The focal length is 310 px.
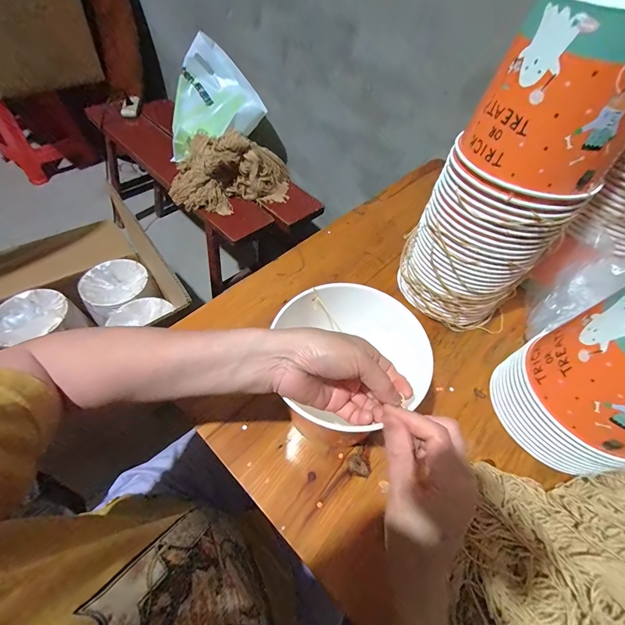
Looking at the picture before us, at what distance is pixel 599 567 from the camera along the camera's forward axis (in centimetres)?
27.0

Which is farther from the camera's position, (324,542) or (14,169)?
(14,169)

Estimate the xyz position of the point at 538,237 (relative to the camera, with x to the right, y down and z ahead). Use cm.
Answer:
(26.3, -8.8, 35.7)

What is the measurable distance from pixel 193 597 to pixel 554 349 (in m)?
0.423

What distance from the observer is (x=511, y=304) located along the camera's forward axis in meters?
0.533

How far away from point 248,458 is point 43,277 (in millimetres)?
820

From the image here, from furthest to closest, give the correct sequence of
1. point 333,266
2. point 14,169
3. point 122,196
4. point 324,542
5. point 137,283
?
point 14,169 > point 122,196 > point 137,283 > point 333,266 > point 324,542

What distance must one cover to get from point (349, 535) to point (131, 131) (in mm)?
1559

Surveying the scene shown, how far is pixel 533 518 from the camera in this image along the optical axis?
0.313 m

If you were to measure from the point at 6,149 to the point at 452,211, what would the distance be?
2329mm

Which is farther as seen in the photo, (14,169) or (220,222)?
(14,169)

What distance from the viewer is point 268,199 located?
979mm

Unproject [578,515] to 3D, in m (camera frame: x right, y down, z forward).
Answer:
(0.268, 0.205, 0.309)

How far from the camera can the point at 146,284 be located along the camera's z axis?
82.9 centimetres

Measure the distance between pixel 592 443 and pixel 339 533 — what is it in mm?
284

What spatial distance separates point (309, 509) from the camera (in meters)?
0.338

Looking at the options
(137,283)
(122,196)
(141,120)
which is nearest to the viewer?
(137,283)

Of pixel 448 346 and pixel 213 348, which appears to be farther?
pixel 448 346

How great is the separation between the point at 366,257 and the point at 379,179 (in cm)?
59.6

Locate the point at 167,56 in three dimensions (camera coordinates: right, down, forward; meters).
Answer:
(-0.601, -1.059, 1.267)

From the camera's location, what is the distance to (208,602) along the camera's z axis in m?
0.257

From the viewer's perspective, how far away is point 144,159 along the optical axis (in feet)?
4.554

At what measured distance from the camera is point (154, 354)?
0.252 metres
